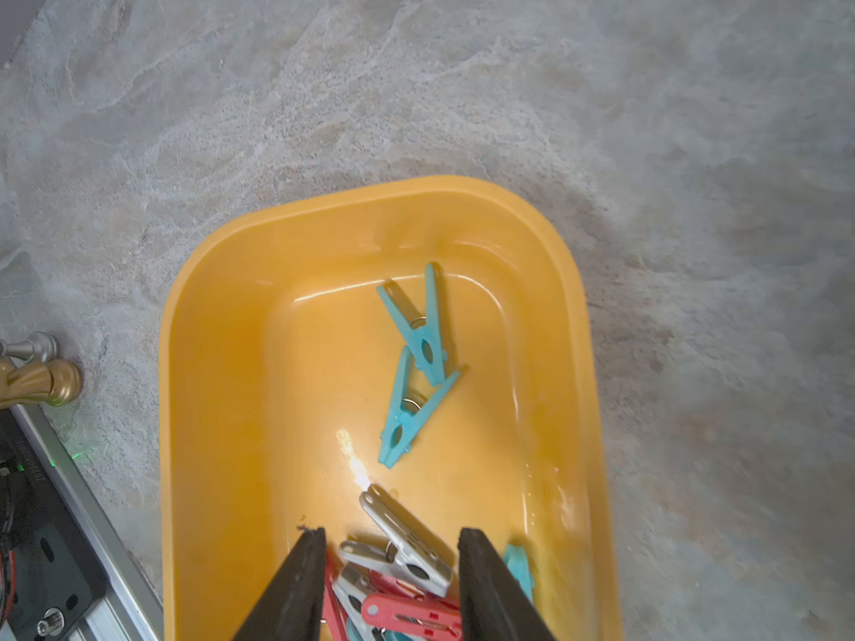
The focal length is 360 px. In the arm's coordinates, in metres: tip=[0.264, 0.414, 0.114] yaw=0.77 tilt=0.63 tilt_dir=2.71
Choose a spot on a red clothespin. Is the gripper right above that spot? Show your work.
Red clothespin: pixel (415, 617)
Where the gripper would land: (437, 469)
Error right in the image ~ -0.008 m
Error up in the image ~ -0.059 m
Image right, in the arm's axes = (cos(yaw), sin(yaw)) = (cos(0.77), sin(0.77)) = (0.718, 0.696)
Image up, in the arm's axes = (-sin(yaw), cos(yaw)) = (-0.696, 0.718)
Move = error right * image right + error up * image up = -0.008 * (0.718, 0.696) + (-0.059) * (-0.696, 0.718) = (0.035, -0.048) m
New position = tip + move = (0.264, 0.414) + (0.035, -0.048) = (0.299, 0.366) m
Length of the move = sqrt(0.035**2 + (-0.048)**2) = 0.059 m
Lined up (within 0.02 m)? 0.059 >= 0.02, so no
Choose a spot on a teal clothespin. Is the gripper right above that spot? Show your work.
Teal clothespin: pixel (422, 339)
Where the gripper would land: (437, 469)
Error right in the image ~ -0.006 m
Error up in the image ~ 0.060 m
Image right, in the arm's axes = (cos(yaw), sin(yaw)) = (cos(0.77), sin(0.77)) = (0.718, 0.696)
Image up, in the arm's axes = (-sin(yaw), cos(yaw)) = (-0.696, 0.718)
Move = error right * image right + error up * image up = -0.006 * (0.718, 0.696) + 0.060 * (-0.696, 0.718) = (-0.046, 0.039) m
New position = tip + move = (0.264, 0.414) + (-0.046, 0.039) = (0.218, 0.453) m
Length of the move = sqrt((-0.046)**2 + 0.039**2) = 0.060 m
Lined up (within 0.02 m)? 0.060 >= 0.02, so no
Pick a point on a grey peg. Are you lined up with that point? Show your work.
Grey peg: pixel (38, 348)
Where the gripper would land: (437, 469)
Error right in the image ~ -0.273 m
Error up in the image ~ 0.060 m
Image right, in the arm's axes = (cos(yaw), sin(yaw)) = (cos(0.77), sin(0.77)) = (0.718, 0.696)
Image up, in the arm's axes = (-sin(yaw), cos(yaw)) = (-0.696, 0.718)
Move = error right * image right + error up * image up = -0.273 * (0.718, 0.696) + 0.060 * (-0.696, 0.718) = (-0.238, -0.147) m
New position = tip + move = (0.264, 0.414) + (-0.238, -0.147) = (0.026, 0.267) m
Length of the move = sqrt((-0.238)**2 + (-0.147)**2) = 0.280 m
Lined up (within 0.02 m)? 0.280 >= 0.02, so no
